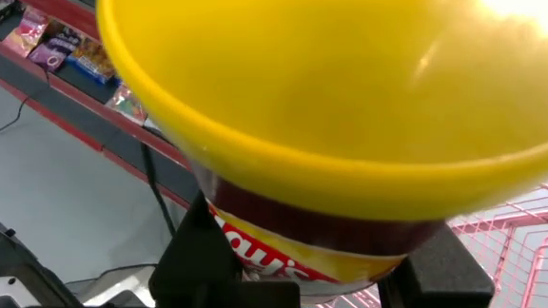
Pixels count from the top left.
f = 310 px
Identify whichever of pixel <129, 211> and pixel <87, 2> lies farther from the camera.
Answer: pixel <129, 211>
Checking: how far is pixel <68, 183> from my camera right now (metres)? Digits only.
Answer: 1.28
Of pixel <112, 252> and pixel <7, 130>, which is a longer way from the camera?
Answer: pixel <7, 130>
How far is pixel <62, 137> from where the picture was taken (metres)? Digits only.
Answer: 1.36
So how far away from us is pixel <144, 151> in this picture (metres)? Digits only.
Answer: 1.22
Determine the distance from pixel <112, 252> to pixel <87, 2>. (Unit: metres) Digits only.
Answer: 0.99
